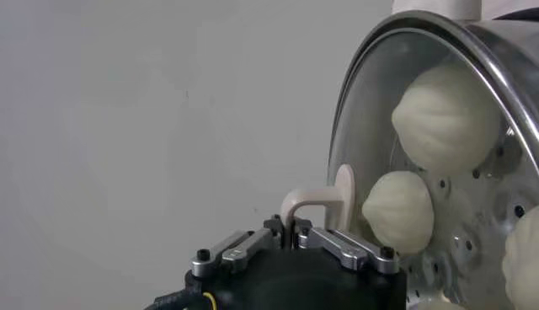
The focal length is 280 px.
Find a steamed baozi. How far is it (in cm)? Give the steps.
Location: (397, 205)
Edge pixels: (381, 177), (421, 248)
Apparent size = √((421 - 381)² + (248 - 177)²) = 81 px
Physical size ≈ 6.9 cm
Distance from the camera = focal length × physical size / apparent size = 280 × 6.9 / 81 = 23.9 cm
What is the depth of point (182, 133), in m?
0.538
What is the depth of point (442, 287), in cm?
22.9
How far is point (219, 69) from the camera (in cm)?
52.6
